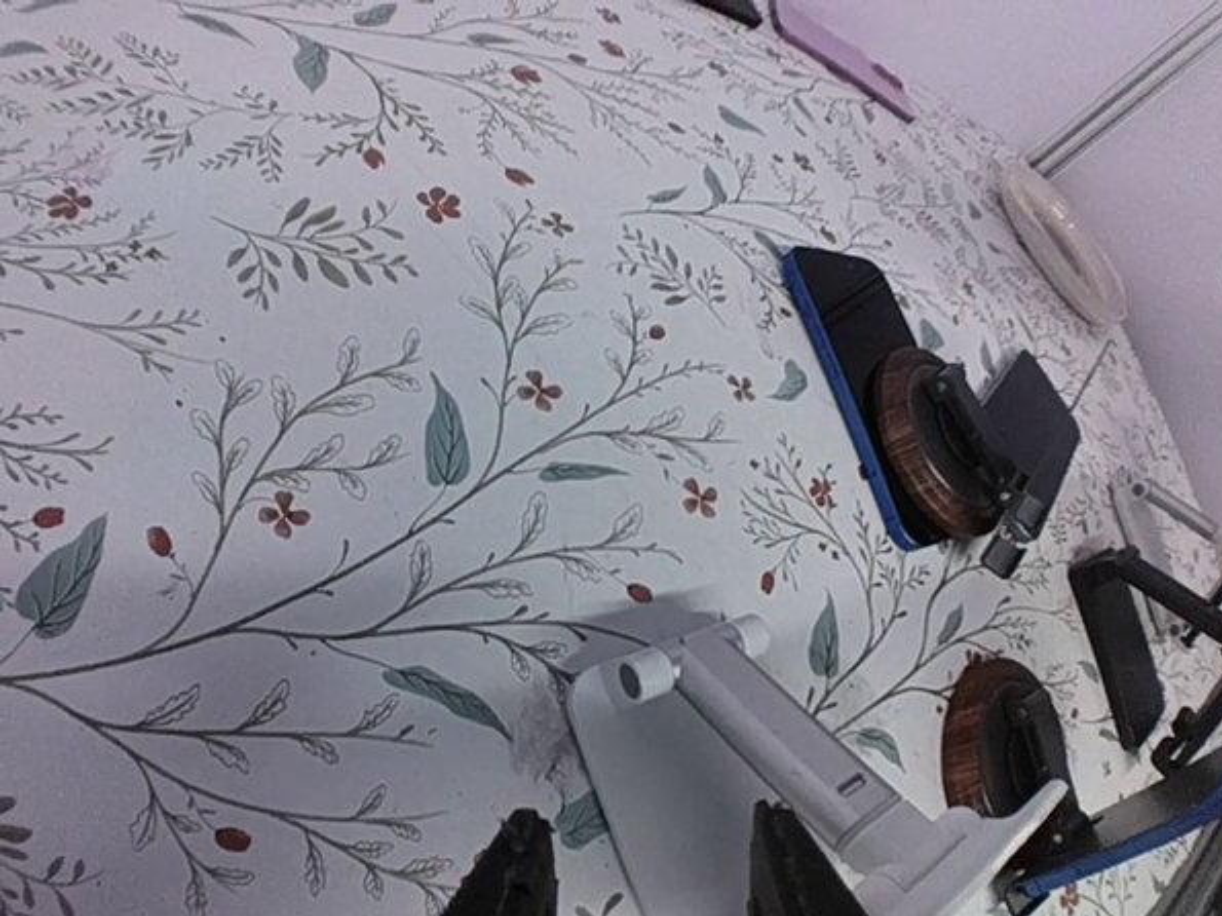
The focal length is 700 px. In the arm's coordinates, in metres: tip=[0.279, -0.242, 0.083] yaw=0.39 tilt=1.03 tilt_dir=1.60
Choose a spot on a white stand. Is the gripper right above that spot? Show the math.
White stand: at (695, 697)
Where the gripper would land: (489, 826)
Offset right in the picture ≈ 0.041 m
Offset up in the picture ≈ 0.033 m
Picture right, in the arm's axes = (cos(yaw), sin(yaw)) = (cos(0.39), sin(0.39)) = (0.925, 0.380)
Picture up, in the arm's axes = (-sin(yaw), cos(yaw)) = (-0.380, 0.925)
Move = offset right × picture right + offset up × picture up = 0.041 × (0.925, 0.380) + 0.033 × (-0.380, 0.925) = (0.025, 0.046) m
Goal = tip + move = (0.279, -0.242) + (0.025, 0.046) = (0.304, -0.196) m
Distance to move = √(0.025² + 0.046²) = 0.052 m
Lined up (within 0.02 m)? 0.052 ≥ 0.02, so no
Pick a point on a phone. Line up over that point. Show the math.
Phone: at (847, 302)
Where the gripper would land: (489, 826)
Offset right in the picture ≈ 0.140 m
Offset up in the picture ≈ 0.218 m
Picture right, in the arm's axes = (cos(yaw), sin(yaw)) = (cos(0.39), sin(0.39)) = (0.925, 0.380)
Picture up, in the arm's axes = (-sin(yaw), cos(yaw)) = (-0.380, 0.925)
Move = offset right × picture right + offset up × picture up = 0.140 × (0.925, 0.380) + 0.218 × (-0.380, 0.925) = (0.047, 0.255) m
Goal = tip + move = (0.279, -0.242) + (0.047, 0.255) = (0.326, 0.013) m
Distance to move = √(0.047² + 0.255²) = 0.259 m
Lined up before moving (within 0.02 m)? 0.259 ≥ 0.02, so no
